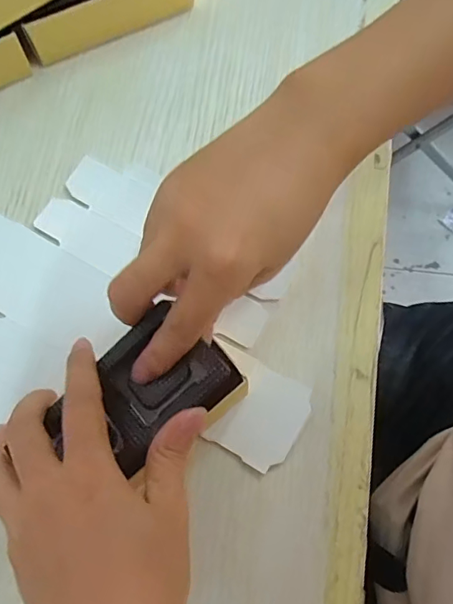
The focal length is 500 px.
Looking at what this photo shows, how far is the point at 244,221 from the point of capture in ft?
0.669

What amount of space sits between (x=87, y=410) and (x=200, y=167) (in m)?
0.117

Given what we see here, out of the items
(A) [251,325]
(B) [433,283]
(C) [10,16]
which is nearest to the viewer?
(A) [251,325]

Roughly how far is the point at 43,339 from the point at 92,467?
11.7 cm

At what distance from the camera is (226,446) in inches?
10.35

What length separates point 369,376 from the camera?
274mm

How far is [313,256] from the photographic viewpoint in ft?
0.996

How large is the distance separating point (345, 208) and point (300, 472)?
6.36 inches

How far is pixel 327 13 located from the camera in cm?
37.9

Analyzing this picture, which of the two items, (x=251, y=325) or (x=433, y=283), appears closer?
(x=251, y=325)

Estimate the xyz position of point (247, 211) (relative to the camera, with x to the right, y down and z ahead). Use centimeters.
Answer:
(0.9, -3.5, 20.5)

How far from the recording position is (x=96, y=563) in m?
0.181

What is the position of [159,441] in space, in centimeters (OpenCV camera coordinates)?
(-3.0, 6.4, 21.9)

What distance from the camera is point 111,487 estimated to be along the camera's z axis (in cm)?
19.8

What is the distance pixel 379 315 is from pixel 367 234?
52 millimetres

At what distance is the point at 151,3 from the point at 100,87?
0.226 feet

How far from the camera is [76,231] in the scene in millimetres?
321

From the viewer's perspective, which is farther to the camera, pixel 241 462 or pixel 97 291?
pixel 97 291

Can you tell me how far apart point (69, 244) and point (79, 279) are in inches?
0.96

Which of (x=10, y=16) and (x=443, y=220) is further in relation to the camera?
(x=443, y=220)

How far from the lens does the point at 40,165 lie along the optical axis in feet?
1.112

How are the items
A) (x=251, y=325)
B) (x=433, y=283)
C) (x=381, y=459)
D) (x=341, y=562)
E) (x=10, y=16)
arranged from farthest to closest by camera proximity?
(x=433, y=283)
(x=381, y=459)
(x=10, y=16)
(x=251, y=325)
(x=341, y=562)

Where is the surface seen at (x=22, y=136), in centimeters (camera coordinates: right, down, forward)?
(-13.2, -10.5, 34.9)
